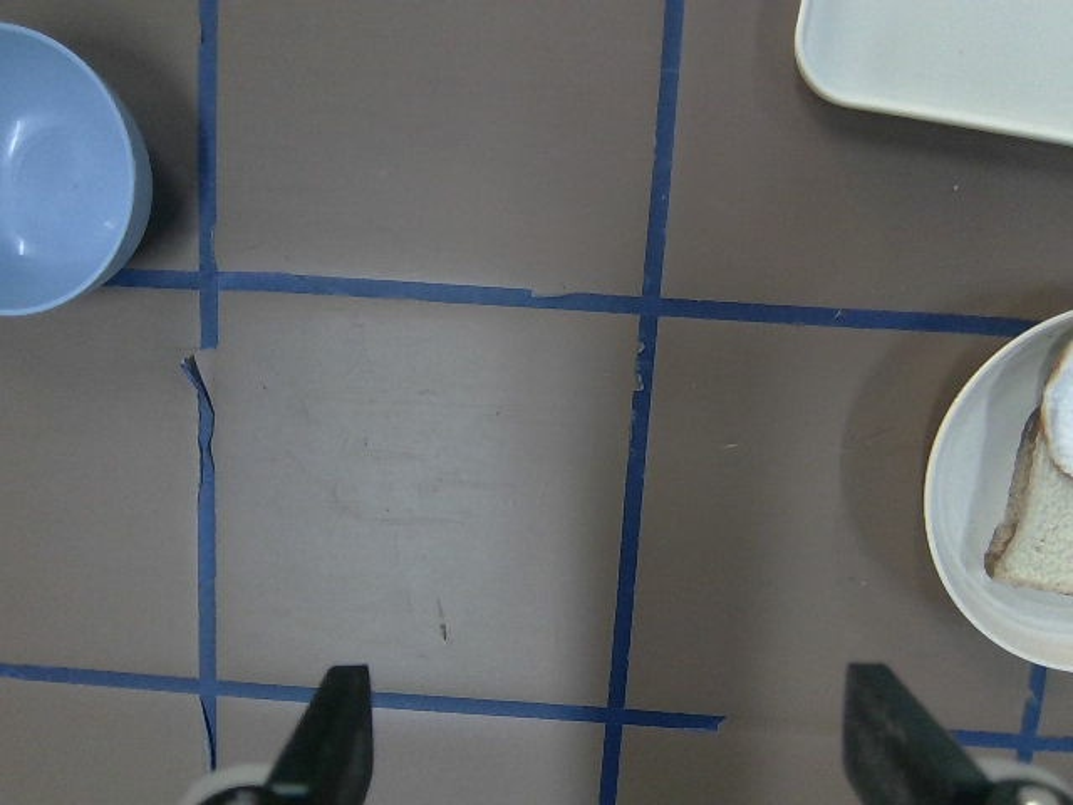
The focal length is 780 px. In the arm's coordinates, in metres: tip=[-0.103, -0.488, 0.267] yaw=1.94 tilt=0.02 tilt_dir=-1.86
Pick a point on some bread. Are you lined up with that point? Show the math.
Bread: pixel (1030, 552)
Where the gripper would land: (575, 459)
Offset right in the image ≈ 0.243 m
Offset up in the image ≈ -0.052 m
Image right, in the arm's axes = (cos(yaw), sin(yaw)) = (cos(1.94), sin(1.94)) = (-0.361, 0.933)
Image up, in the arm's axes = (-sin(yaw), cos(yaw)) = (-0.933, -0.361)
Move = offset right * image right + offset up * image up = 0.243 * (-0.361, 0.933) + (-0.052) * (-0.933, -0.361) = (-0.039, 0.245) m
Goal = tip + move = (-0.103, -0.488) + (-0.039, 0.245) = (-0.142, -0.243) m
Distance to move = sqrt((-0.039)^2 + 0.245^2) = 0.248 m
Lined up (within 0.02 m)? 0.248 >= 0.02, so no
